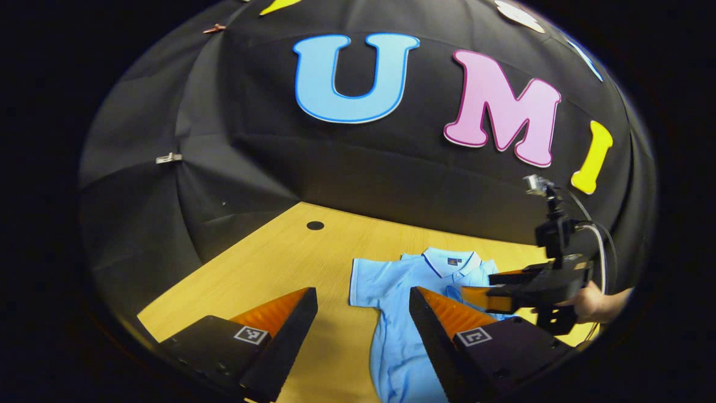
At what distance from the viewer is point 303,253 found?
0.421m

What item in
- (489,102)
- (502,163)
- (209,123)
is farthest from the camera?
(209,123)

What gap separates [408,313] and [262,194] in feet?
1.961

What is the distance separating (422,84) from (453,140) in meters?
0.172

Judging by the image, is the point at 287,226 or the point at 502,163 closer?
the point at 502,163

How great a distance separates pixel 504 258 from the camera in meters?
0.415

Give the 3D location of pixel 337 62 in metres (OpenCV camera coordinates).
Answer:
(-0.054, -0.392, 0.366)

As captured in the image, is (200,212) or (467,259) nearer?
(467,259)

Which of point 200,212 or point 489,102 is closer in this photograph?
point 489,102

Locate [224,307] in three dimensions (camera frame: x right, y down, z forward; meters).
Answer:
(-0.237, 0.209, 0.231)

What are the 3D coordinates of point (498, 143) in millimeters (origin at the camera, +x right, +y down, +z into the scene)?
(345, -163, 366)

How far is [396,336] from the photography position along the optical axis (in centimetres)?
22.5

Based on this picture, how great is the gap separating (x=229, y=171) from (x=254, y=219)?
0.696 feet

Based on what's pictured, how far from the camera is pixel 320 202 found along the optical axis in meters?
0.624

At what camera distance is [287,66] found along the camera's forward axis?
390 millimetres

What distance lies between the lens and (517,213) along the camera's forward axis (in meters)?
0.434

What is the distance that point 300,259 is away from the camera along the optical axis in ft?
1.311

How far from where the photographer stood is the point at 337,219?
0.588m

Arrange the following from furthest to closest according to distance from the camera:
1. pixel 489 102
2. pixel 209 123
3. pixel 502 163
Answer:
1. pixel 209 123
2. pixel 502 163
3. pixel 489 102

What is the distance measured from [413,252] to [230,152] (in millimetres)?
663

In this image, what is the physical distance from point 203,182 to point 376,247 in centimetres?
61.3

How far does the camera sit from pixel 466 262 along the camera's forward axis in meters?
0.404

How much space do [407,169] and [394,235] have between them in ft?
0.681
